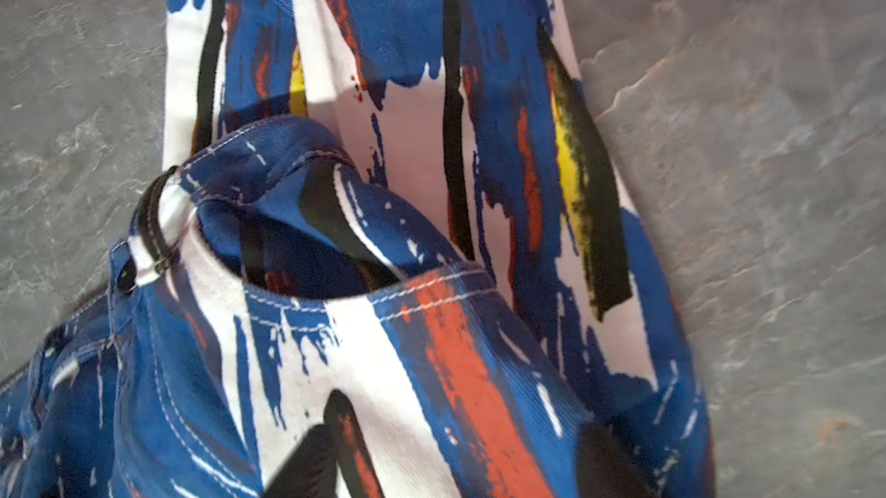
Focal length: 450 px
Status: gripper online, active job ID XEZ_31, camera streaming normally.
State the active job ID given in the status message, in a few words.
XEZ_31
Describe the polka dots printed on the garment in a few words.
Not polka dots; brushstroke-like streaks
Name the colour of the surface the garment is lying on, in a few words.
Grey
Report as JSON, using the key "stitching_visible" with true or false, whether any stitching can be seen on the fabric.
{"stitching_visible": true}
How far ahead of your fingertips is the spot located at [430, 294], counting only the way the gripper faces?
approx. 2.2 inches
